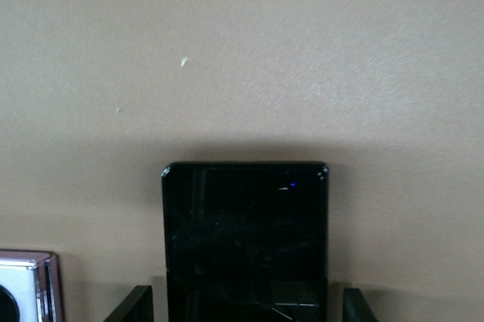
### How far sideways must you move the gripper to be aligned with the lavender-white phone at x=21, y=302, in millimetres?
left by 103 mm

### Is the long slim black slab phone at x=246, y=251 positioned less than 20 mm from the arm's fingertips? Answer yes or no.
no

